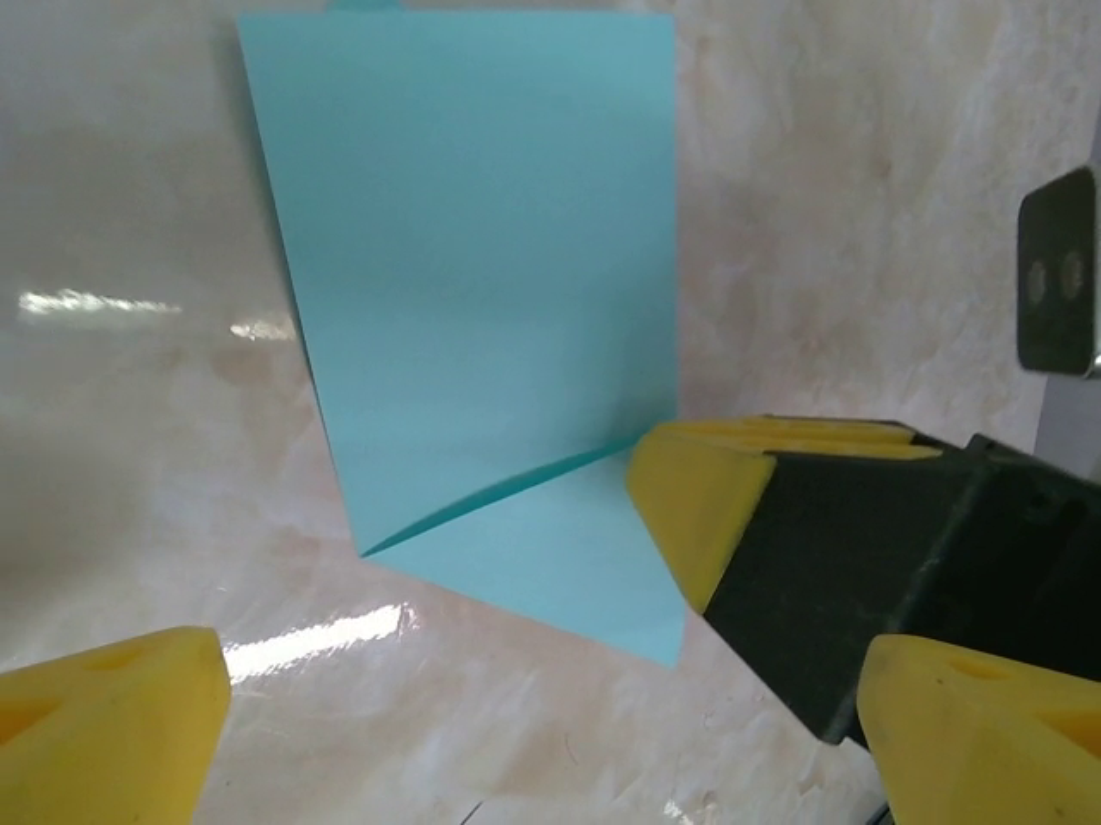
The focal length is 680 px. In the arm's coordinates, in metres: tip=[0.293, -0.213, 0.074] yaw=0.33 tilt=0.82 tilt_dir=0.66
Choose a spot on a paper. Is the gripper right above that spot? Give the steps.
Paper: pixel (472, 162)
Going straight down, the gripper lands at: (330, 543)
Gap right in the picture ≈ 0.037 m
Gap up in the picture ≈ 0.076 m
Picture right, in the arm's axes = (cos(yaw), sin(yaw)) = (cos(0.33), sin(0.33)) = (0.946, 0.324)
Picture up, in the arm's axes = (-sin(yaw), cos(yaw)) = (-0.324, 0.946)
Move = gap right × picture right + gap up × picture up = 0.037 × (0.946, 0.324) + 0.076 × (-0.324, 0.946) = (0.010, 0.084) m
Target = tip + move = (0.293, -0.213) + (0.010, 0.084) = (0.303, -0.129) m
Length of the move = √(0.010² + 0.084²) = 0.085 m
Lined up (within 0.02 m)? 0.085 ≥ 0.02, so no
